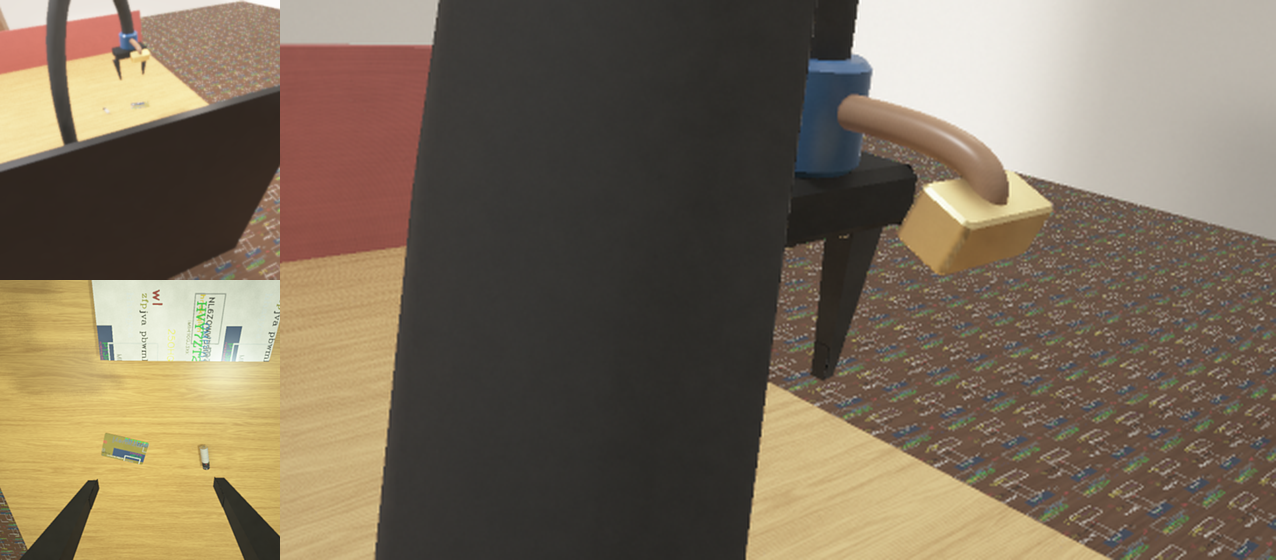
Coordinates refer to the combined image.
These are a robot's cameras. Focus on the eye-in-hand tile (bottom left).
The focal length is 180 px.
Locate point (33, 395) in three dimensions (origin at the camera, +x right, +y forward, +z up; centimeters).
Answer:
(-18.3, 31.8, 4.2)

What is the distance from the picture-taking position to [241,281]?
0.209 meters

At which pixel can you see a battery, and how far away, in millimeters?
(205, 457), 327 millimeters

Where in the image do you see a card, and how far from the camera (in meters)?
(124,448), 0.348 meters

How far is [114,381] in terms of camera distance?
29.6 centimetres

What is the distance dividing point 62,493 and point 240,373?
1.435 ft

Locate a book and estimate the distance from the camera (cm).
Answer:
[188,319], 23.0 cm

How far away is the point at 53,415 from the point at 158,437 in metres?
0.196

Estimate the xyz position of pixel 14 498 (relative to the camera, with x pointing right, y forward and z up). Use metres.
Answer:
(-0.288, 0.426, -0.182)

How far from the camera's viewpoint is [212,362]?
27.1cm

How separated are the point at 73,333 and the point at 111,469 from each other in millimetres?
256

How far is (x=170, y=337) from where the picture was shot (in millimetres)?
241

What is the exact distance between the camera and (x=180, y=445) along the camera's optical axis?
336 millimetres

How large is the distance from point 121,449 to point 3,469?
25.6 centimetres

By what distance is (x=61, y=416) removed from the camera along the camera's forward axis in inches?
13.00

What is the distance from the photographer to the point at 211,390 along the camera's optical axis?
28.9 cm

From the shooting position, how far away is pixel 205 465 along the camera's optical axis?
33.5cm
